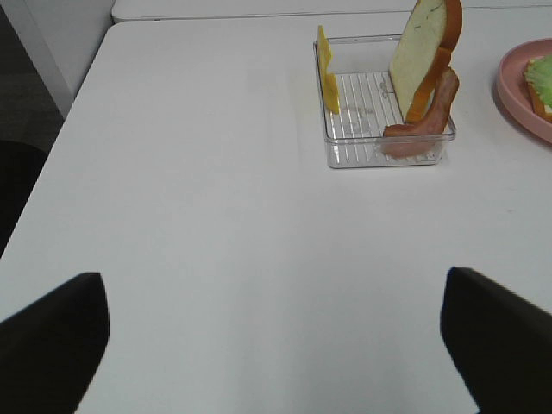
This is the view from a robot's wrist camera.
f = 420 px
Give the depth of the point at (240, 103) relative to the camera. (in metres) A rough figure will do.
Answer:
It's 0.55m away.
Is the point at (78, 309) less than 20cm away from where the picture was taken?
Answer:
yep
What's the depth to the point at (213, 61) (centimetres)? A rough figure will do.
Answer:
Estimated at 62cm.
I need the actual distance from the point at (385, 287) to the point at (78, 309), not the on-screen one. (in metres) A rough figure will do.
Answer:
About 0.32m apart.
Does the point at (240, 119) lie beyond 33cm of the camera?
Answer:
yep
